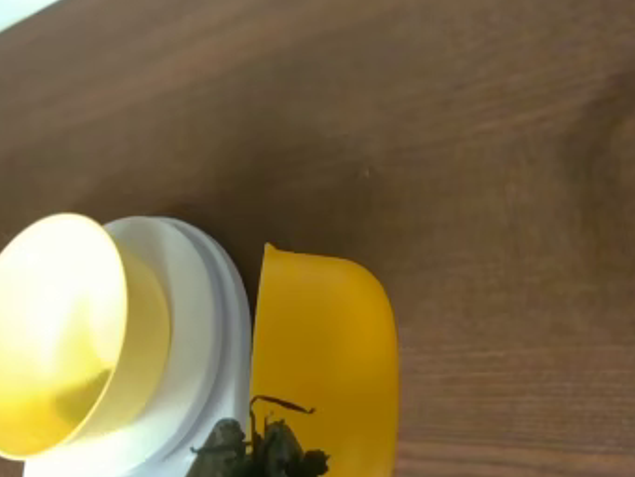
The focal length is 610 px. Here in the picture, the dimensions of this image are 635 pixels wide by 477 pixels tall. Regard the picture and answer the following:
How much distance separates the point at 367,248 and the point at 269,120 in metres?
0.112

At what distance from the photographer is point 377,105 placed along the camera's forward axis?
1.108 feet

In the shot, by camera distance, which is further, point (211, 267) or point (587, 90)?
point (211, 267)

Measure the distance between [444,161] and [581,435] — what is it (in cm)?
13.7

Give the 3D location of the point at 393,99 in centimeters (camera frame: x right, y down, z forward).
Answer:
(4.1, -7.6, 33.4)

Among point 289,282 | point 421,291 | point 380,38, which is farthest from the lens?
point 380,38

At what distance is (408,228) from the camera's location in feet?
1.004

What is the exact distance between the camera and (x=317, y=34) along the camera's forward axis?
0.375 metres

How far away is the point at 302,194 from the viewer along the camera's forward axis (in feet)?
1.123

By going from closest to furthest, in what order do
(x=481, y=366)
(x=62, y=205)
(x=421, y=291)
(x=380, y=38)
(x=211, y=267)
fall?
1. (x=481, y=366)
2. (x=421, y=291)
3. (x=211, y=267)
4. (x=380, y=38)
5. (x=62, y=205)

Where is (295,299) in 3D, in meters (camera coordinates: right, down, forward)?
(-0.005, 0.013, 0.128)

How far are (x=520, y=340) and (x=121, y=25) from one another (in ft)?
1.278

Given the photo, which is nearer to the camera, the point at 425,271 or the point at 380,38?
the point at 425,271

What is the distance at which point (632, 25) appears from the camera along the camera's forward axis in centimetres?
28.8

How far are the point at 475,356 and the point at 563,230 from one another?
67 millimetres

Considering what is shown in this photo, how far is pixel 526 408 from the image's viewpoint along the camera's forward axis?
257 mm

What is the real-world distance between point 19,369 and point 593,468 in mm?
281

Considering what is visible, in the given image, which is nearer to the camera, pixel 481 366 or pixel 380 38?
pixel 481 366

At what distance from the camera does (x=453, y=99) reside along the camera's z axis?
31.8cm

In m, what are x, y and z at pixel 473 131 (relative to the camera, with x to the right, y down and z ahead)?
(0.076, -0.053, 0.306)

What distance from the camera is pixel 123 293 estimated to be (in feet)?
0.870

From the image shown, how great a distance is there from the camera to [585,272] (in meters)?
0.263

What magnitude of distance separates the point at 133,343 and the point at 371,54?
0.209 m
